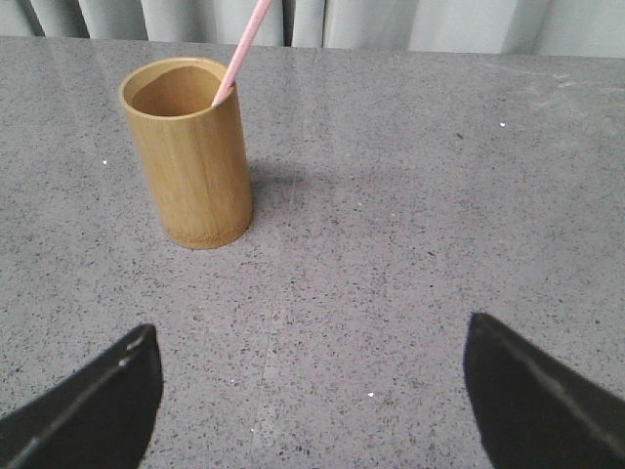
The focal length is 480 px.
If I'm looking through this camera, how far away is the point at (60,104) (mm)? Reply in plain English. From where the picture was taken, the point at (60,104) is about 542 millimetres away.
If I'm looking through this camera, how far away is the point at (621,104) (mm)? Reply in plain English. From where the picture was taken, the point at (621,104) is about 545 millimetres away.
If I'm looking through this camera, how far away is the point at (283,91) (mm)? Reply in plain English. From where the picture was taken, the point at (283,91) is about 564 millimetres away.
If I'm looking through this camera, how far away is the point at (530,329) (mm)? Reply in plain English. From where the picture was taken, the point at (530,329) is about 343 millimetres away.
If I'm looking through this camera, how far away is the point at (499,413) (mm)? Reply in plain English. From where the picture was taken, the point at (499,413) is about 97 millimetres away.
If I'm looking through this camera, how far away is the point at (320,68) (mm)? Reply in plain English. From where the picture was taken, the point at (320,68) is about 599 millimetres away.
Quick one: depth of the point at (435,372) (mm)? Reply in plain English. Looking through the camera, the point at (435,372) is about 320 millimetres away.
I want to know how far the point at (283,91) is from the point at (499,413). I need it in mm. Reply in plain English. Going straight from the point at (283,91) to the point at (499,413) covers 509 millimetres.
